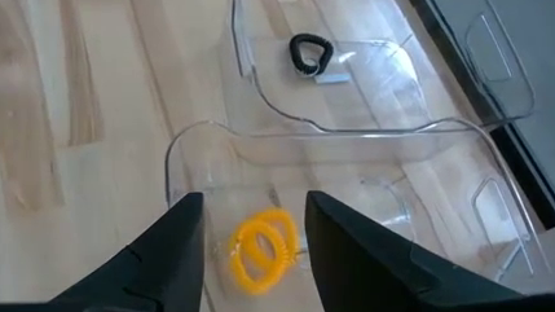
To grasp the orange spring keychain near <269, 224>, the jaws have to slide right.
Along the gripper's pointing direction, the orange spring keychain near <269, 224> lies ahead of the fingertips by 0.21 meters.
